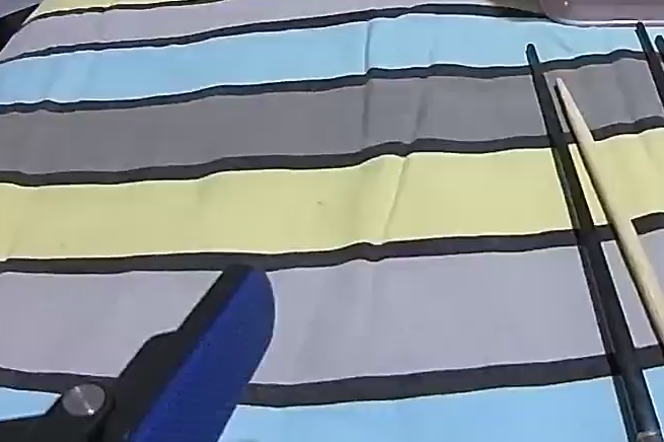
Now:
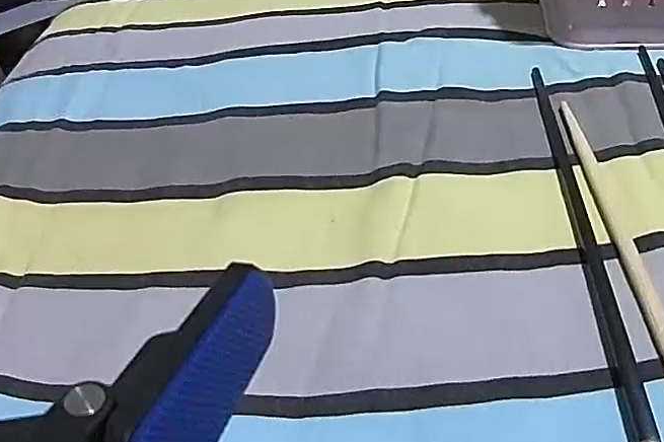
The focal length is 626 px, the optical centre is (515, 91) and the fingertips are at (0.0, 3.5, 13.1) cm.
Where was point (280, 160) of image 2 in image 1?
[266, 140]
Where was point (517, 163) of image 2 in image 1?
[511, 142]
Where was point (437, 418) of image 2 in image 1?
[428, 406]
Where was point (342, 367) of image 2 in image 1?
[329, 353]
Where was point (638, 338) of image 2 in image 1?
[636, 323]
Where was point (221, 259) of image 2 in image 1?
[205, 241]
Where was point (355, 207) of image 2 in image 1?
[343, 187]
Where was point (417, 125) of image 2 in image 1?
[408, 103]
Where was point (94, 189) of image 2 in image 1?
[78, 171]
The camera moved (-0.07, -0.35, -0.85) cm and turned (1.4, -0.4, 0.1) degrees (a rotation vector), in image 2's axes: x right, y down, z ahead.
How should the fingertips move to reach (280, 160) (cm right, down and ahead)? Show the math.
In image 1: (266, 140)
Lens distortion: too large to triangulate
Estimated depth: about 25.5 cm
Right of the camera: about -10.1 cm
Down from the camera: about 3.0 cm
From the fingertips = (right, down, depth) - fingertips = (-10.1, 3.0, 25.5) - (0.0, 3.5, 13.1) = (-10.1, -0.5, 12.4) cm
Between the fingers? no
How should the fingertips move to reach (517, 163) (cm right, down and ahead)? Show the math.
In image 1: (511, 142)
Lens distortion: small
Without the rotation = (511, 142) rotated by (-1.4, 0.4, -0.1) degrees = (515, 157)
Shift in y = 157 - 163 = -6 px, too small to triangulate
Estimated depth: about 25.7 cm
Right of the camera = (x - centre x) * depth / focal length = (517 - 515) * 25.7 / 626 = 0.1 cm
Down from the camera = (y - centre y) * depth / focal length = (163 - 91) * 25.7 / 626 = 3.0 cm
From the fingertips = (right, down, depth) - fingertips = (0.1, 3.0, 25.7) - (0.0, 3.5, 13.1) = (0.1, -0.5, 12.6) cm
Between the fingers? no
